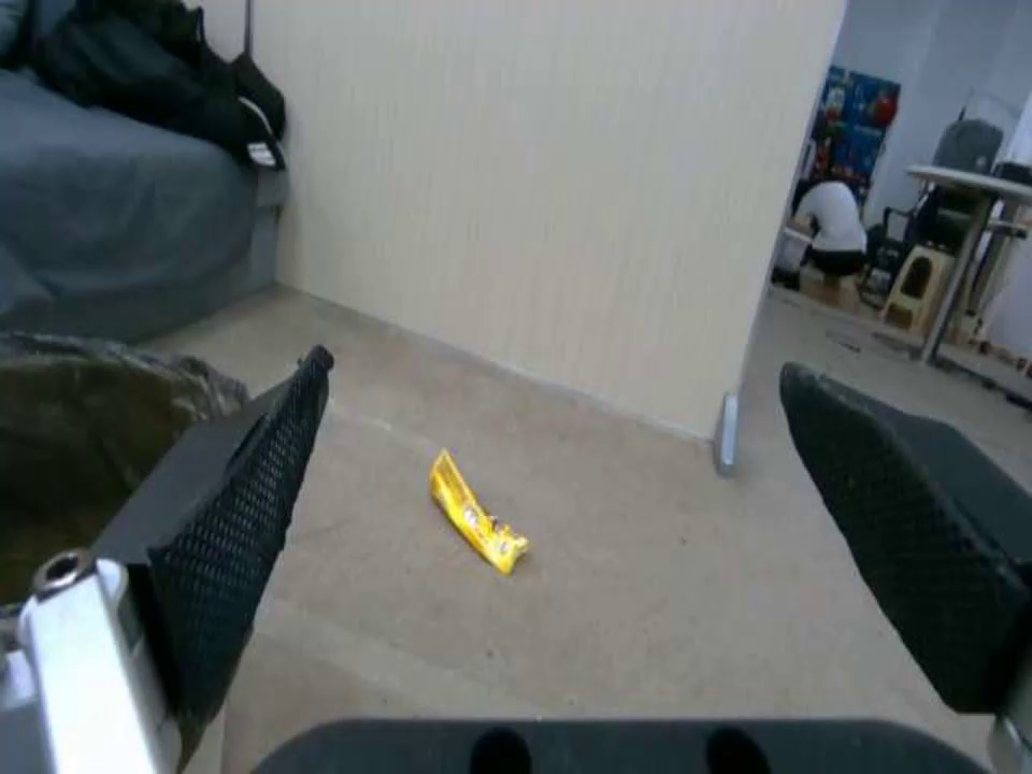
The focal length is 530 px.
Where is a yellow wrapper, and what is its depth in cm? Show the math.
Position in the image: (476, 528)
Endpoints: (432, 469), (516, 562)
Apparent size = sqrt((516 - 432)^2 + (562 - 469)^2) = 125 px
Real size ≈ 18.2 cm
Depth = focal length * real size / apparent size = 530 * 18.2 / 125 = 77.2 cm
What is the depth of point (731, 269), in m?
1.210
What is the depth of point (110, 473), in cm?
44.6
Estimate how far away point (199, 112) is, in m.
1.109
